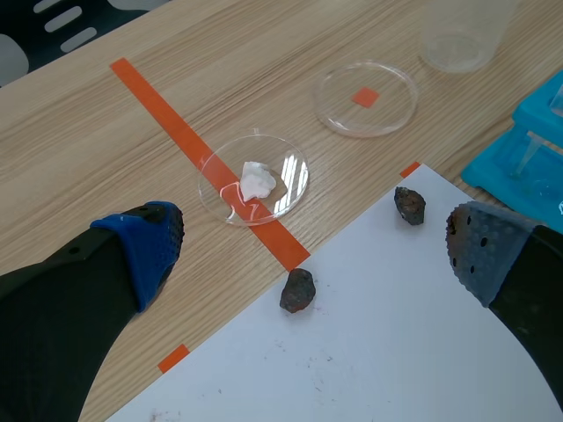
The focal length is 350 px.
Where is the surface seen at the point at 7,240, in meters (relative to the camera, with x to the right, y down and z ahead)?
(-0.224, 0.019, 0.276)

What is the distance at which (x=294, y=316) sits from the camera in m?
0.22

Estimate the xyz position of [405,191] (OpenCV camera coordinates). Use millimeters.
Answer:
(83, -18, 237)

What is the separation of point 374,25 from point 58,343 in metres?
0.41

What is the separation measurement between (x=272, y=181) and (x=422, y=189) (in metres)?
0.11

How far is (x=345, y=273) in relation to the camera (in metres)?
0.23

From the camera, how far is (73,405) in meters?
0.07

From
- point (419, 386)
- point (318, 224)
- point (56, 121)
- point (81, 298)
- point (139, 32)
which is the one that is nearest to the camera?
point (81, 298)

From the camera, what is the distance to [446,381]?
194 mm

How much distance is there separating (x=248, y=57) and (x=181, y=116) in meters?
0.10

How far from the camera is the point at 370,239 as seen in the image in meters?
0.24

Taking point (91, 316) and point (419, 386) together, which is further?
point (419, 386)

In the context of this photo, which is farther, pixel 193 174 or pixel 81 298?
pixel 193 174

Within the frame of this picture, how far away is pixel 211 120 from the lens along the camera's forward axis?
0.32 m

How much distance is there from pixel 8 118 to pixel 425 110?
0.41 m

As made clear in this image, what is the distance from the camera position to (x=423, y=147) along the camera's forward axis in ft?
0.92

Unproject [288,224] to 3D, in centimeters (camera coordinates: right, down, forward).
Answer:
(0.3, 0.5, 25.7)

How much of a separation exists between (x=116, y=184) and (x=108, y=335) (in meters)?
0.24

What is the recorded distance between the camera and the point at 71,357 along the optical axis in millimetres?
71

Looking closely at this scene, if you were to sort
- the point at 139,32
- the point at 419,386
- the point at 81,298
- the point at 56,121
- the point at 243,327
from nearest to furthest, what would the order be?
the point at 81,298
the point at 419,386
the point at 243,327
the point at 56,121
the point at 139,32

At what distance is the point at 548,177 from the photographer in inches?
9.32

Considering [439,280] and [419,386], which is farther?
[439,280]

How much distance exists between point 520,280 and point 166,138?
29.8 cm
